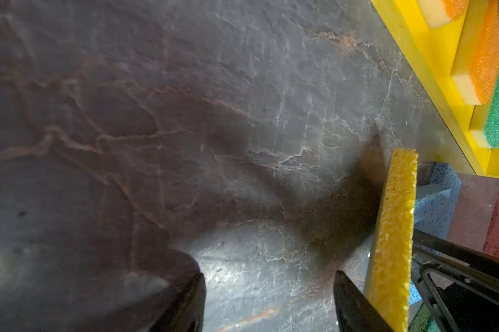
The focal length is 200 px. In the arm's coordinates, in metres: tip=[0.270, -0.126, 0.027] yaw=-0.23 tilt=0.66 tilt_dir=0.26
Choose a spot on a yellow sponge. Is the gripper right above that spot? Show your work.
Yellow sponge: at (386, 257)
Where the gripper would land: (246, 261)
Error right in the picture ≈ 0.054 m
Error up in the picture ≈ 0.006 m
Picture right, in the arm's axes = (cos(yaw), sin(yaw)) = (cos(-0.23), sin(-0.23)) = (0.974, -0.228)
Picture up, in the arm's axes = (-sin(yaw), cos(yaw)) = (0.228, 0.974)
Move = error right * picture right + error up * picture up = 0.054 * (0.974, -0.228) + 0.006 * (0.228, 0.974) = (0.054, -0.006) m
Goal = tip + move = (0.270, -0.126) + (0.054, -0.006) = (0.324, -0.132) m
Length of the move = sqrt(0.054^2 + (-0.006)^2) = 0.054 m
Lined up (within 0.02 m)? 0.054 >= 0.02, so no
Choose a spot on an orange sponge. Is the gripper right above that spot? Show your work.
Orange sponge: at (486, 33)
Where the gripper would land: (246, 261)
Error right in the picture ≈ 0.248 m
Error up in the picture ≈ 0.152 m
Picture right, in the arm's axes = (cos(yaw), sin(yaw)) = (cos(-0.23), sin(-0.23)) = (0.974, -0.228)
Picture up, in the arm's axes = (-sin(yaw), cos(yaw)) = (0.228, 0.974)
Move = error right * picture right + error up * picture up = 0.248 * (0.974, -0.228) + 0.152 * (0.228, 0.974) = (0.276, 0.092) m
Goal = tip + move = (0.270, -0.126) + (0.276, 0.092) = (0.546, -0.034) m
Length of the move = sqrt(0.276^2 + 0.092^2) = 0.291 m
Lined up (within 0.02 m)? 0.291 >= 0.02, so no
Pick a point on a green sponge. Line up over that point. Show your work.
Green sponge: at (491, 114)
Where the gripper would land: (246, 261)
Error right in the picture ≈ 0.339 m
Error up in the picture ≈ 0.083 m
Picture right, in the arm's axes = (cos(yaw), sin(yaw)) = (cos(-0.23), sin(-0.23)) = (0.974, -0.228)
Picture up, in the arm's axes = (-sin(yaw), cos(yaw)) = (0.228, 0.974)
Move = error right * picture right + error up * picture up = 0.339 * (0.974, -0.228) + 0.083 * (0.228, 0.974) = (0.349, 0.004) m
Goal = tip + move = (0.270, -0.126) + (0.349, 0.004) = (0.619, -0.122) m
Length of the move = sqrt(0.349^2 + 0.004^2) = 0.349 m
Lined up to begin with (within 0.02 m)? 0.349 >= 0.02, so no
